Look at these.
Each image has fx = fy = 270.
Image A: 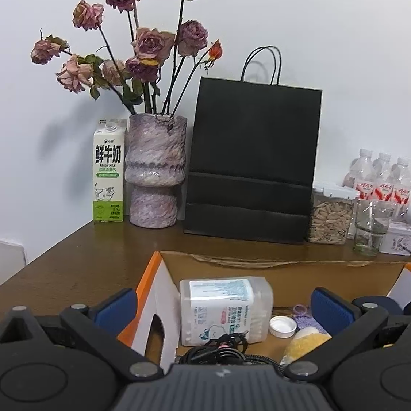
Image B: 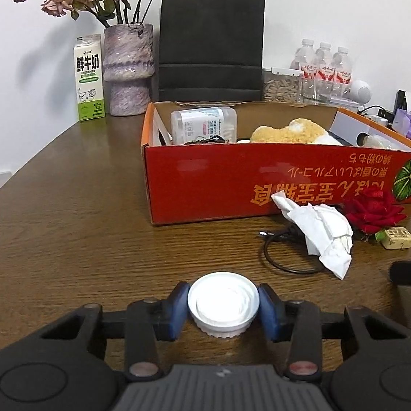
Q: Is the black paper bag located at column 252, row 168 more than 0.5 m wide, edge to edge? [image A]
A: No
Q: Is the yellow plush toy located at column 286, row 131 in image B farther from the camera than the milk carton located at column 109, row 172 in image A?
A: No
